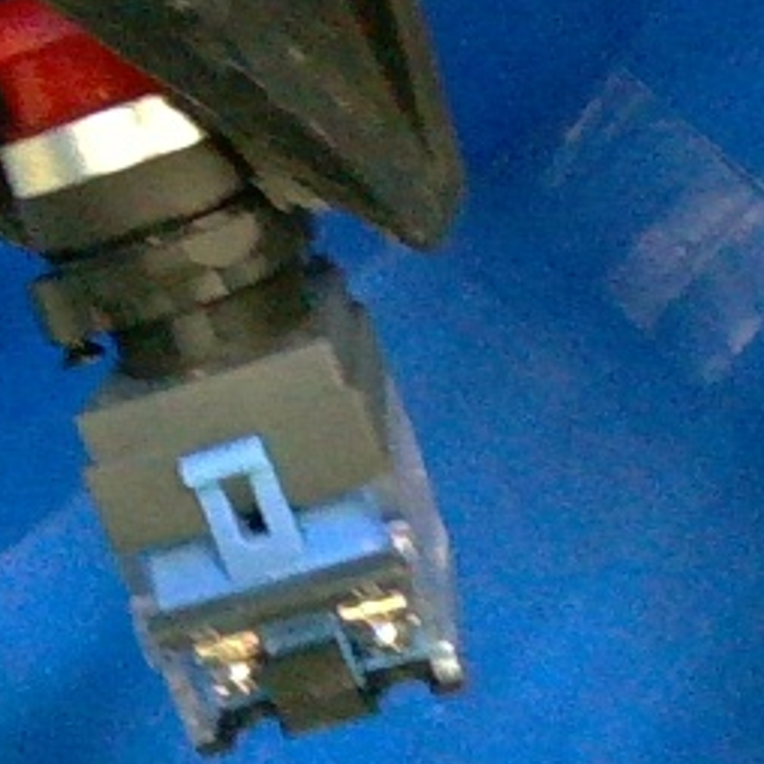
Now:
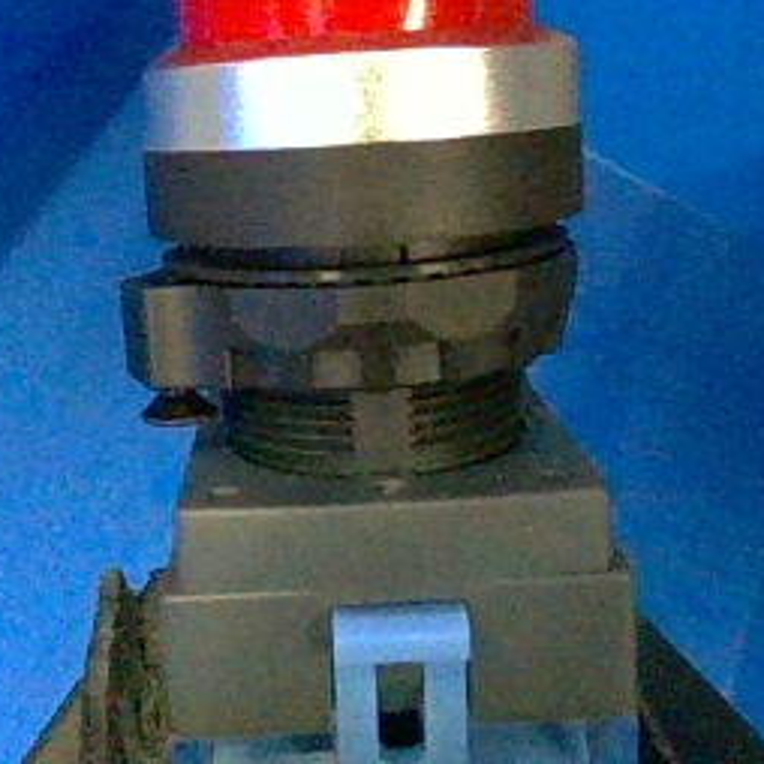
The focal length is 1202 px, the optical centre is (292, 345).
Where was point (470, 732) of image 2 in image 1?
moved
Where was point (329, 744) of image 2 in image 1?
moved
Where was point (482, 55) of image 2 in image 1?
moved
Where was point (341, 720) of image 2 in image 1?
moved
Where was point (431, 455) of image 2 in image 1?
moved
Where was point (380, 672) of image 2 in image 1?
moved
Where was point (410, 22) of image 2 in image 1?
moved
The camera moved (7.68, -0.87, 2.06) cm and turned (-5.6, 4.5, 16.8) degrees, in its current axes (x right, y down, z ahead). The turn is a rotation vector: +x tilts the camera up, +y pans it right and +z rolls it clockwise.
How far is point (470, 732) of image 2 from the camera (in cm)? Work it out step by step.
Match in image 1: it moved, so can't triangulate
Estimated depth ≈ 7.4 cm
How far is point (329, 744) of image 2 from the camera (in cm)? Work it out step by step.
Match in image 1: it moved, so can't triangulate
Estimated depth ≈ 7.4 cm
